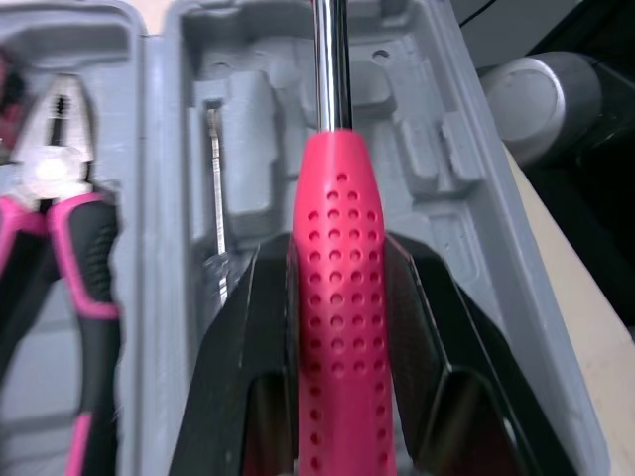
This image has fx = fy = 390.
Between the spot at (423, 254) and the spot at (444, 161), the one lying at greater depth is the spot at (444, 161).
Straight-line distance, the spot at (427, 145) to the spot at (362, 39): 6.3 centimeters.
The spot at (417, 161) sits 13.6 centimeters from the camera.
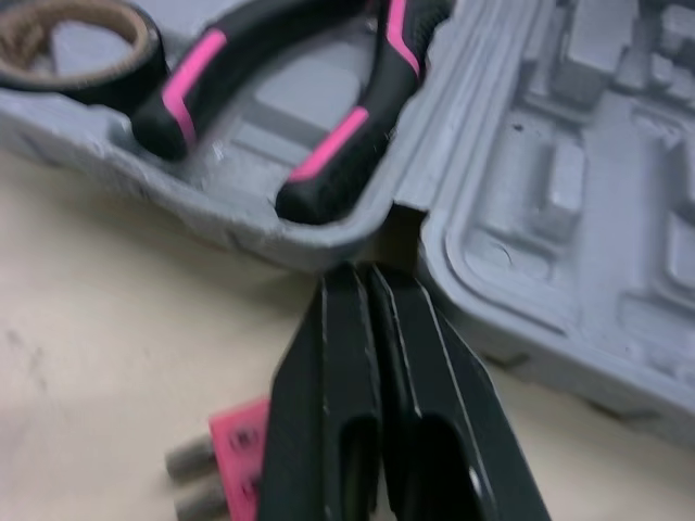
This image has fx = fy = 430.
Between the spot at (649, 457) and the spot at (447, 352), the one lying at greater depth is the spot at (649, 457).
Straight-line distance, the spot at (25, 282) to the spot at (447, 352): 9.9 centimeters.
The spot at (438, 278) sits 7.8 centimeters from the camera.
